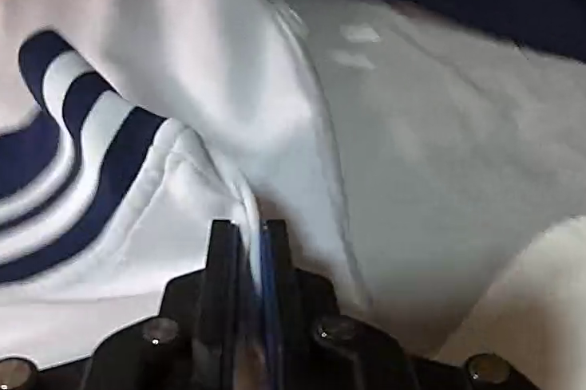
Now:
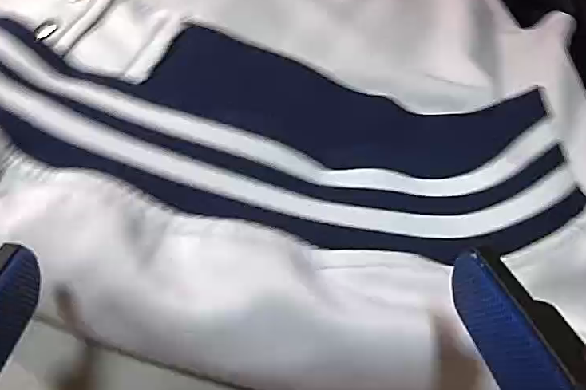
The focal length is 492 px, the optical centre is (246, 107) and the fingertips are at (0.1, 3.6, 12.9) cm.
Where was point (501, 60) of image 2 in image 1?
[163, 21]
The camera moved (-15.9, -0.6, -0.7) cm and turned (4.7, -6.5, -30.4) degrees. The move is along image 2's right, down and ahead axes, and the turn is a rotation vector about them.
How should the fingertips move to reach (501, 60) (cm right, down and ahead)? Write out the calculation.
In image 1: (163, 21)
Lens distortion: too large to triangulate
Depth by eye: about 27.4 cm
Right of the camera: about 15.8 cm
Down from the camera: about -2.9 cm
From the fingertips = (right, down, depth) - fingertips = (15.8, -2.9, 27.4) - (0.1, 3.6, 12.9) = (15.7, -6.5, 14.5) cm
Between the fingers? no
